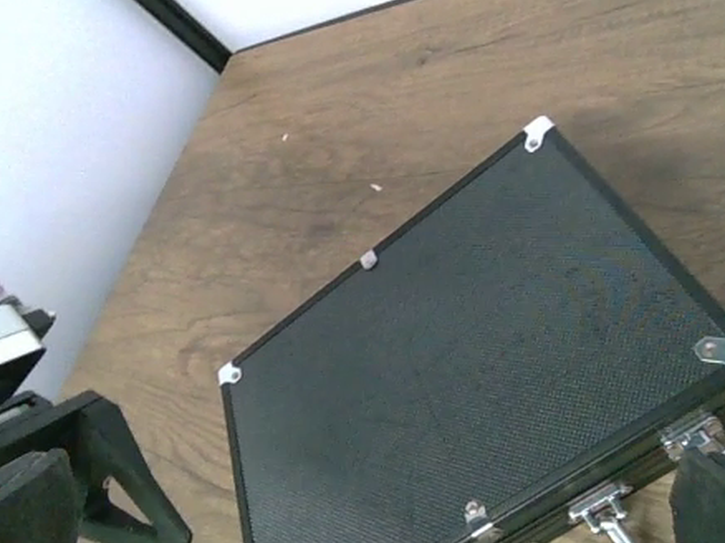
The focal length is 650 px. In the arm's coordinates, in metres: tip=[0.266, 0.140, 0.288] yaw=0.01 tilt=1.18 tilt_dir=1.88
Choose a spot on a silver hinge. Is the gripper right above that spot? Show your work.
Silver hinge: at (699, 431)
Spot straight below the gripper: below the image
Error right in the image: about 0.015 m
Error up in the image: about 0.083 m
Image right, in the arm's axes = (cos(yaw), sin(yaw)) = (cos(0.01), sin(0.01)) = (1.000, 0.010)
Image up, in the arm's axes = (-sin(yaw), cos(yaw)) = (-0.010, 1.000)
Move = error right * image right + error up * image up = 0.015 * (1.000, 0.010) + 0.083 * (-0.010, 1.000) = (0.014, 0.083) m
New position = tip + move = (0.266, 0.140) + (0.014, 0.083) = (0.280, 0.223) m
Length of the move = sqrt(0.014^2 + 0.083^2) = 0.084 m
Lined up (within 0.02 m)? 0.084 >= 0.02, so no
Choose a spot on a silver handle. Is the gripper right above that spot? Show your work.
Silver handle: at (600, 507)
Spot straight below the gripper: below the image
Error right in the image: about -0.041 m
Error up in the image: about 0.063 m
Image right, in the arm's axes = (cos(yaw), sin(yaw)) = (cos(0.01), sin(0.01)) = (1.000, 0.010)
Image up, in the arm's axes = (-sin(yaw), cos(yaw)) = (-0.010, 1.000)
Move = error right * image right + error up * image up = -0.041 * (1.000, 0.010) + 0.063 * (-0.010, 1.000) = (-0.042, 0.063) m
New position = tip + move = (0.266, 0.140) + (-0.042, 0.063) = (0.224, 0.203) m
Length of the move = sqrt((-0.042)^2 + 0.063^2) = 0.076 m
Lined up (within 0.02 m)? 0.076 >= 0.02, so no
